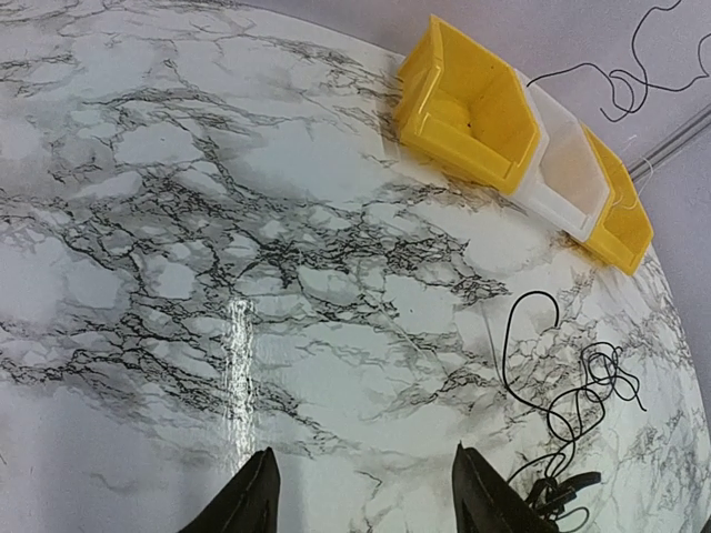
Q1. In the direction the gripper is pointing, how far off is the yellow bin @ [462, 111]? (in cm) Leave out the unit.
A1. 39.2

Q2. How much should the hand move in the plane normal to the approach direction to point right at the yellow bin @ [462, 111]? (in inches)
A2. right: 4.6, up: 3.7

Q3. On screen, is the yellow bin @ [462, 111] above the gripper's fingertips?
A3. yes

